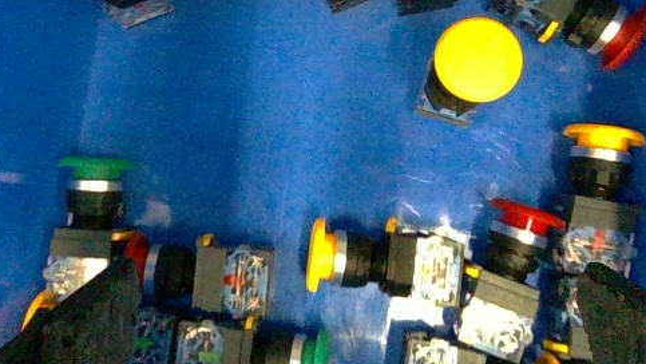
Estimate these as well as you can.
the red cap seen at (629, 35) lateral side vs the fingertips: Right
the red cap seen at (629, 35) approach depth from the jaw tips: 18.5 cm
